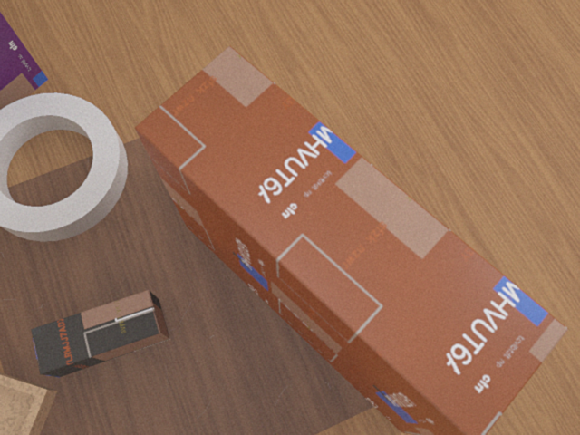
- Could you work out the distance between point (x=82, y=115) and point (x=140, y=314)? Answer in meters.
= 0.17
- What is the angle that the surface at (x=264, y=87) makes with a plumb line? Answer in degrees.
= 90
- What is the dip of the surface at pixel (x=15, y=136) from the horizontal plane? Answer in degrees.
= 90
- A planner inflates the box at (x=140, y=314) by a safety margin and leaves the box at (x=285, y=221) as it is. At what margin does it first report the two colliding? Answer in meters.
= 0.05
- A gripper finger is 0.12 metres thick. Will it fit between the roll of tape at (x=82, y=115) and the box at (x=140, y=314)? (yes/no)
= no
